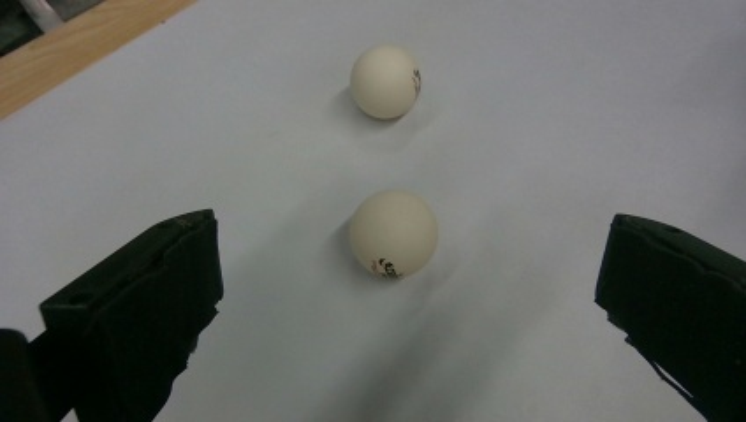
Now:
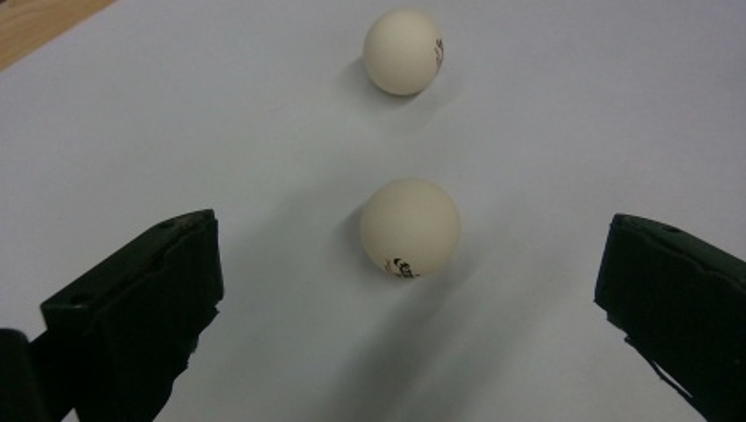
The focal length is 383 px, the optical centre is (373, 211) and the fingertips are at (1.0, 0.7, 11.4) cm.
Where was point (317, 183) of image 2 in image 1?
[310, 199]
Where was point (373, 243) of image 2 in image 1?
[361, 247]
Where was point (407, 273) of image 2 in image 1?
[391, 272]
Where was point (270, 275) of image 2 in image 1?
[267, 281]
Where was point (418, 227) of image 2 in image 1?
[400, 231]
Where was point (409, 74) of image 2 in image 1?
[391, 100]
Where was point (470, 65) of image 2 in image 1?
[447, 92]
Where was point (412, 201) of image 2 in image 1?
[394, 208]
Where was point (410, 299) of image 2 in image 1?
[399, 300]
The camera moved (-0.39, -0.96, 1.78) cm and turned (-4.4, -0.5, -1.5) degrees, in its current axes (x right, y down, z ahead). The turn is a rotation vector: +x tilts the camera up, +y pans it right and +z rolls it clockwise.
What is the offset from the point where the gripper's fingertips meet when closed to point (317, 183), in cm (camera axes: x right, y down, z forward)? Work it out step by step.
Match in image 1: (310, 199)
Lens distortion: small
Corrected for the turn = (310, 199) rotated by (4.4, 0.5, 1.5) degrees = (314, 168)
Disparity in y = 168 - 183 = -15 px
Pixels from centre = 168 - 211 = -43 px
Depth = (focal length · move down - pixels from centre · move ahead) / disparity = (383 · (-0.96) - (-43) · 1.78) / (-15) = (-367.68 - (-76.54)) / (-15) = -291.14 / (-15) = 19.4 cm
Right of the camera = (x - centre x) · depth / focal length = (317 - 373) · 19.4 / 383 = -2.8 cm
Down from the camera = (y - centre y) · depth / focal length = (183 - 211) · 19.4 / 383 = -1.4 cm
From the fingertips = (right, down, depth) - fingertips = (-2.8, -1.4, 19.4) - (1.0, 0.7, 11.4) = (-3.8, -2.1, 8.0) cm
Between the fingers? no
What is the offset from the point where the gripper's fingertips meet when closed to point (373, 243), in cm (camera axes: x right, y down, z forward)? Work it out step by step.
Match in image 1: (361, 247)
Lens distortion: small
Corrected for the turn = (361, 247) rotated by (4.4, 0.5, 1.5) degrees = (364, 217)
Disparity in y = 217 - 243 = -26 px
Pixels from centre = 217 - 211 = 6 px
Depth = (focal length · move down - pixels from centre · move ahead) / disparity = (383 · (-0.96) - 6 · 1.78) / (-26) = (-367.68 - 10.68) / (-26) = -378.36 / (-26) = 14.6 cm
Right of the camera = (x - centre x) · depth / focal length = (373 - 373) · 14.6 / 383 = 0.0 cm
Down from the camera = (y - centre y) · depth / focal length = (243 - 211) · 14.6 / 383 = 1.2 cm
From the fingertips = (right, down, depth) - fingertips = (0.0, 1.2, 14.6) - (1.0, 0.7, 11.4) = (-1.0, 0.5, 3.2) cm
Between the fingers? no
